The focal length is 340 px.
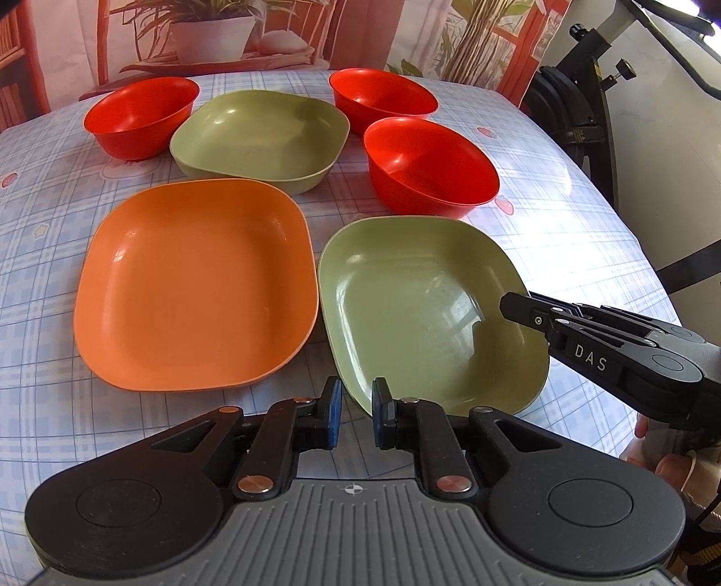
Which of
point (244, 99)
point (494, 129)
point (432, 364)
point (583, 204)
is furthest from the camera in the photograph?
point (494, 129)

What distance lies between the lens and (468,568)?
3.7 cm

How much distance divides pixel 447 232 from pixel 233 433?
200 mm

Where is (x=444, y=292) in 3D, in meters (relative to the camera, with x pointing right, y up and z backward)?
(0.063, 0.008, -0.230)

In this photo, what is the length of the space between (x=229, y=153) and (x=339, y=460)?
0.27 m

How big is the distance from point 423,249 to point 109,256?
21.8 cm

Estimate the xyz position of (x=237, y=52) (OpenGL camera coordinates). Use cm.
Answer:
(-19.7, 42.5, -42.9)

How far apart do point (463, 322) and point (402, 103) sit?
0.28 meters

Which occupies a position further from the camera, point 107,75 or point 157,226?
point 107,75

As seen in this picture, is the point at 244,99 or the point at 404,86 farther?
the point at 404,86

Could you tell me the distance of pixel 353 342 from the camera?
19.6 cm

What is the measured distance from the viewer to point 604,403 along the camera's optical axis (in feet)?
0.74

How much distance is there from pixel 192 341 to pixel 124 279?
0.07m

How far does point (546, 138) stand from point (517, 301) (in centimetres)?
45.7

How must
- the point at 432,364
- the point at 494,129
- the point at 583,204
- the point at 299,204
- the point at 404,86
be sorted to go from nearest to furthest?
1. the point at 432,364
2. the point at 299,204
3. the point at 404,86
4. the point at 583,204
5. the point at 494,129

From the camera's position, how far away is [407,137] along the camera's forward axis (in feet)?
0.92

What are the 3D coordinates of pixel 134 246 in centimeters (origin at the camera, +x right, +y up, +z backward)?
(-15.2, 4.0, -19.5)

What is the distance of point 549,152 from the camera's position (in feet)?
1.42

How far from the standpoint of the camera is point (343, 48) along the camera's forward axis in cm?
49.9

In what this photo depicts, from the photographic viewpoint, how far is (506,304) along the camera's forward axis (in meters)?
0.20

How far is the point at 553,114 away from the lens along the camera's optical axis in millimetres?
675

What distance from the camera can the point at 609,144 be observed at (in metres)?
0.57

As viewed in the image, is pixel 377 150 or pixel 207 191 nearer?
pixel 207 191
